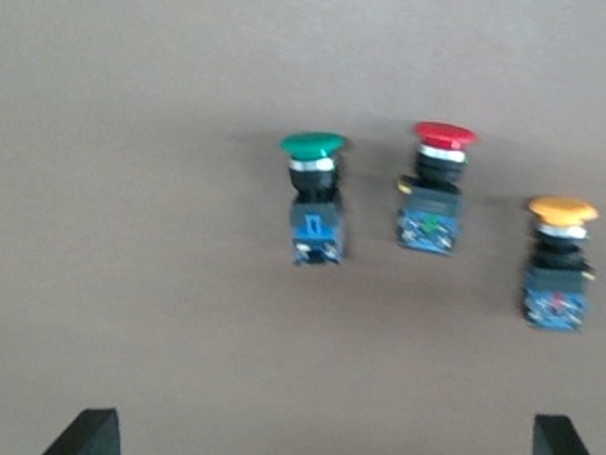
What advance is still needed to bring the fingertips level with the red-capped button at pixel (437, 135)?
273 millimetres.
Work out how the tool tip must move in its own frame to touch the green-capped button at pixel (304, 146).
Left: 32 millimetres; up: 46 millimetres; forward: 270 millimetres.
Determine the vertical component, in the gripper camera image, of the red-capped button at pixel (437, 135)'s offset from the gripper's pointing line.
Up: 53 millimetres.
